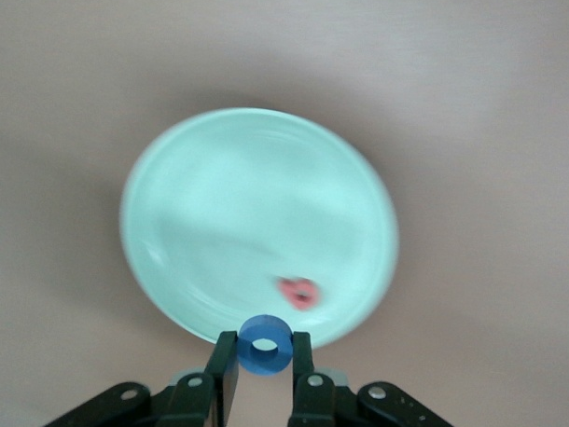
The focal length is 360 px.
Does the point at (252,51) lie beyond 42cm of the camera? no
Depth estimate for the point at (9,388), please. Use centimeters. 37.9cm.
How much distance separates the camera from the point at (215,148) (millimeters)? The point at (215,148) sits about 257mm away.
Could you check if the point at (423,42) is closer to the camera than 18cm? no
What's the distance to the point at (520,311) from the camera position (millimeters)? It's roughly 295mm from the lens.
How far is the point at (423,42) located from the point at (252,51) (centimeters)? They're about 10.9cm apart.
